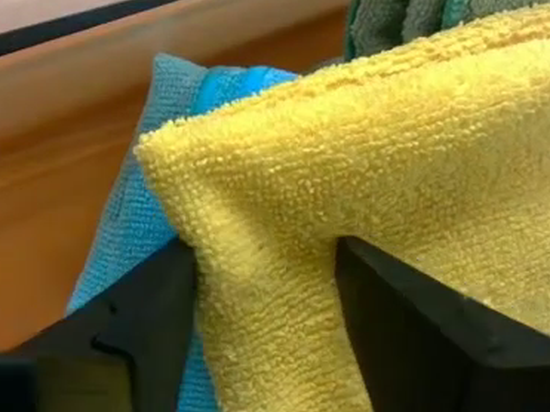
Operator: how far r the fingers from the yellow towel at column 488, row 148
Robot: approximately 5 cm
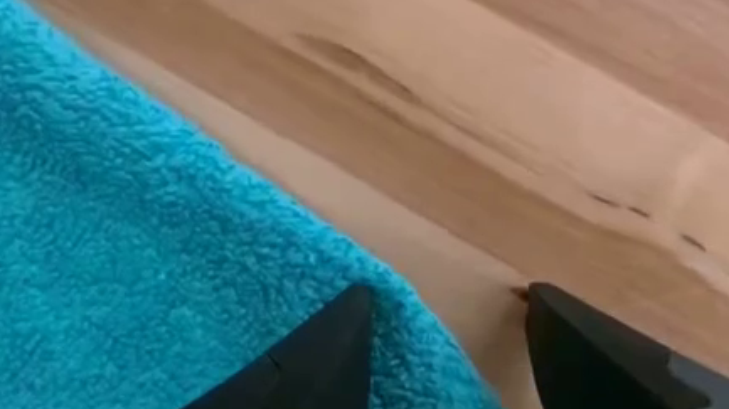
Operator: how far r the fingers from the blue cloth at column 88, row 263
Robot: approximately 8 cm
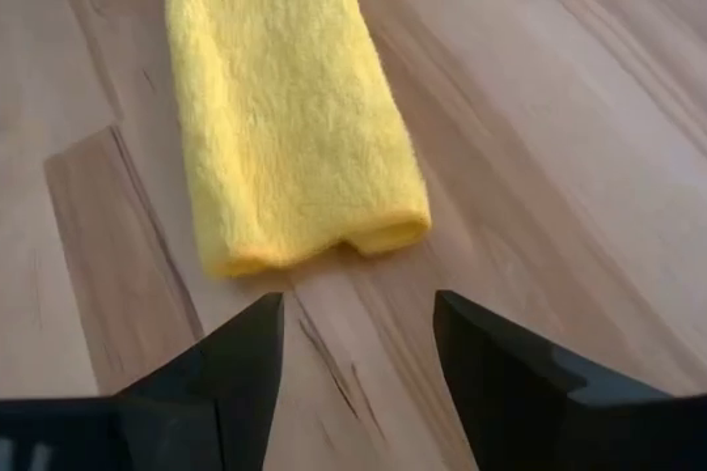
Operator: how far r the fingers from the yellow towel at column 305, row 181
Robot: approximately 6 cm
